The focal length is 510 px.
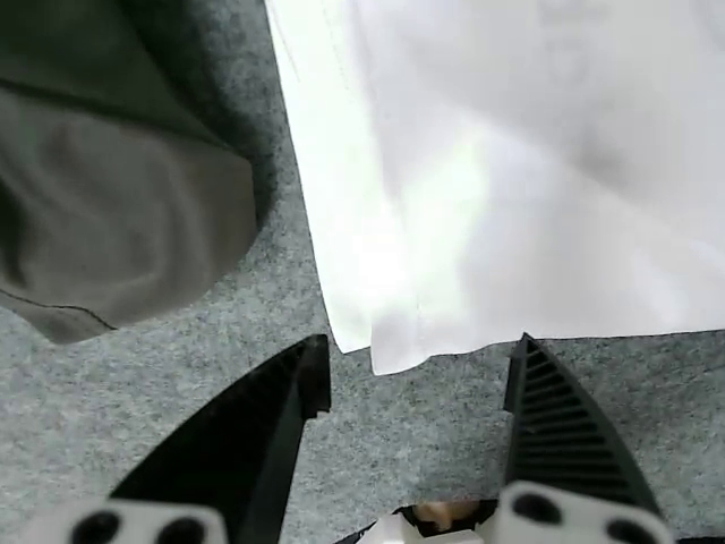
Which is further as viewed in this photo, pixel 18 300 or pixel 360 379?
pixel 360 379

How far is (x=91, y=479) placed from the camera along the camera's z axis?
0.227 m

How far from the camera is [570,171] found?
15.2 centimetres

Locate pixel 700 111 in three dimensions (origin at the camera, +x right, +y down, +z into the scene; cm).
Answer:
(10.0, -4.4, 14.6)

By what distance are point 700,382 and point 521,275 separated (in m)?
0.099

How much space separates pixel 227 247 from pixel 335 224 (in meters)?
0.035

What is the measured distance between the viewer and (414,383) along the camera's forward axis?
200 millimetres

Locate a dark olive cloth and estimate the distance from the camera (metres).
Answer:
(103, 194), 0.117 metres

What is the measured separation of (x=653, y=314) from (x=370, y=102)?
123 millimetres

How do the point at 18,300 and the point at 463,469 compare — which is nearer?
the point at 18,300

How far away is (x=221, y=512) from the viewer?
3.03 inches

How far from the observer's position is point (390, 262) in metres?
0.166

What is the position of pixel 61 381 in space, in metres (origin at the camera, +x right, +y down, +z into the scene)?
(-0.108, 0.043, 0.196)

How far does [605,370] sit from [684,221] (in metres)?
0.065

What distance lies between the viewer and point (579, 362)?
19.6 centimetres

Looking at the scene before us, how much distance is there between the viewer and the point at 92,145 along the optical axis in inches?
4.20

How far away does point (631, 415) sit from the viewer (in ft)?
0.695
